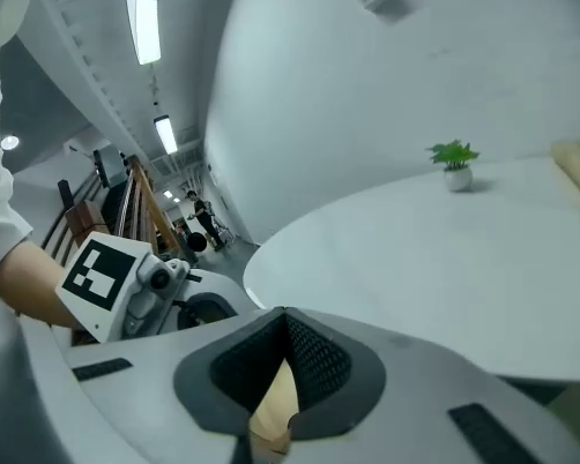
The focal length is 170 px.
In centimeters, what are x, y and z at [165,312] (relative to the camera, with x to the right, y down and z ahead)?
(-11.0, 7.3, 12.8)

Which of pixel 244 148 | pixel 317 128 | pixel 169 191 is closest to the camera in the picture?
pixel 317 128

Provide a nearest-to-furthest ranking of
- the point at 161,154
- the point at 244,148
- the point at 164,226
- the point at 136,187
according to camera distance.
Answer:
the point at 244,148 < the point at 136,187 < the point at 164,226 < the point at 161,154

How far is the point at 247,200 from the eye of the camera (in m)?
2.286

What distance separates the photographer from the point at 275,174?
4.443 ft

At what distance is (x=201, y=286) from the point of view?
0.504ft

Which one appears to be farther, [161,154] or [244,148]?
[161,154]

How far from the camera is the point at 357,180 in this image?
753mm

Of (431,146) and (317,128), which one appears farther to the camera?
(317,128)

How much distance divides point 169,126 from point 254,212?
172.7 centimetres

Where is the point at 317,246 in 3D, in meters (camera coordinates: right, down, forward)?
(0.058, 0.031, 0.370)

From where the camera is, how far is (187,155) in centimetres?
346.4

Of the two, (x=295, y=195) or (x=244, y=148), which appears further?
(x=244, y=148)

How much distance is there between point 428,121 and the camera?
1.287ft

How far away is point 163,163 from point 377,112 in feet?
13.686

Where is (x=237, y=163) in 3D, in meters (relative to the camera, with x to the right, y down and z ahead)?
(-0.631, -0.825, 1.949)

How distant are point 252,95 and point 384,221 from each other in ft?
4.135

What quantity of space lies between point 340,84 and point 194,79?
223.2cm

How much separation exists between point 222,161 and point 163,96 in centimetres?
124.8

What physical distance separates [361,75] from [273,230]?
1.749m

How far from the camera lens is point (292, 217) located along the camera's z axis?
148.3 cm

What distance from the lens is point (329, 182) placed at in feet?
3.017

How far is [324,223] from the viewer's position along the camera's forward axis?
0.483 meters
